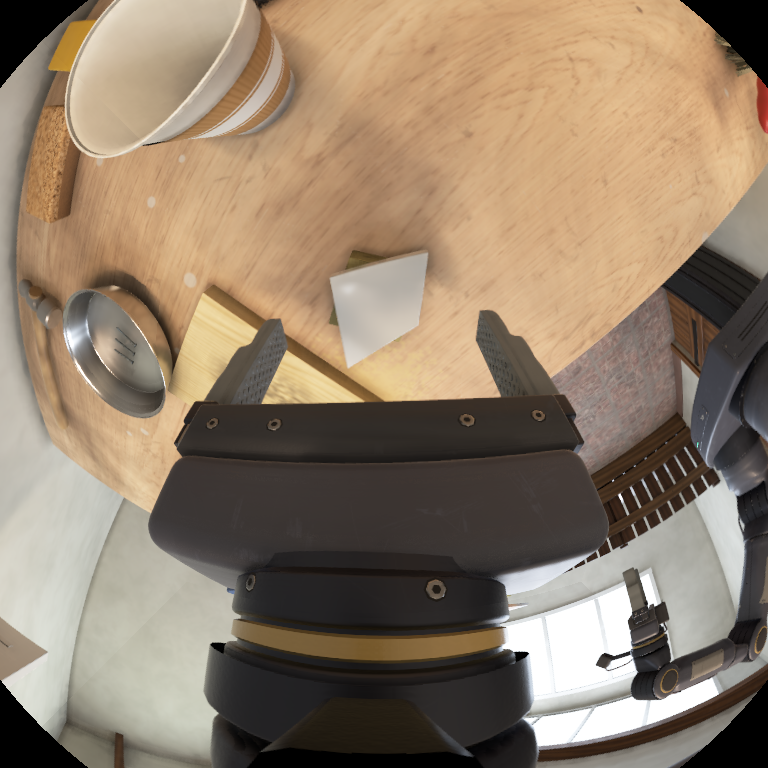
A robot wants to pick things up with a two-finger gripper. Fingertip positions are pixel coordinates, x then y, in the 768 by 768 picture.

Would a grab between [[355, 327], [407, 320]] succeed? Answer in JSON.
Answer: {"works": false, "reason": "too_narrow"}

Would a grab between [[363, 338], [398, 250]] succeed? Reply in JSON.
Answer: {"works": false, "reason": "too_narrow"}

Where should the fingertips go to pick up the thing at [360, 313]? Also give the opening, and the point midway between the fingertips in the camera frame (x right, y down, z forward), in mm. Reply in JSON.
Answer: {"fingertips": [[326, 306], [434, 296]], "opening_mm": 78, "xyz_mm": [-3, -59, 201]}

